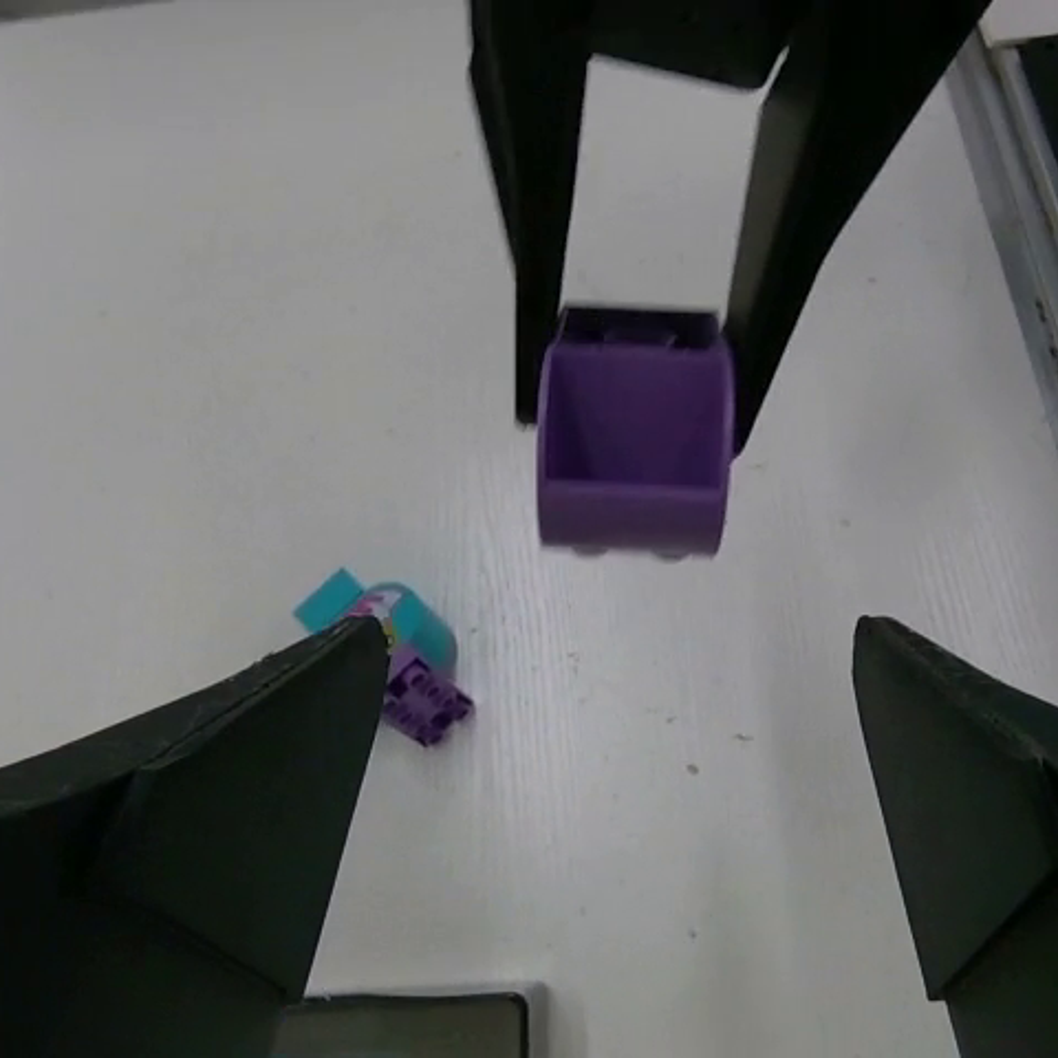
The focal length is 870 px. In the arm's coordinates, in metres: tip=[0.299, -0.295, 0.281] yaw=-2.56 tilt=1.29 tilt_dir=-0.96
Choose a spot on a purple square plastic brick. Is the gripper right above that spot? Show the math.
Purple square plastic brick: pixel (426, 704)
Going straight down, the gripper lands at: (688, 800)
Error right in the image ~ -0.114 m
Error up in the image ~ 0.039 m
Image right, in the arm's axes = (cos(yaw), sin(yaw)) = (cos(-2.56), sin(-2.56)) = (-0.836, -0.549)
Image up, in the arm's axes = (-sin(yaw), cos(yaw)) = (0.549, -0.836)
Move = error right * image right + error up * image up = -0.114 * (-0.836, -0.549) + 0.039 * (0.549, -0.836) = (0.117, 0.030) m
Target = tip + move = (0.299, -0.295) + (0.117, 0.030) = (0.416, -0.265) m
Length of the move = sqrt(0.117**2 + 0.030**2) = 0.121 m
Lined up (within 0.02 m)? 0.121 >= 0.02, so no
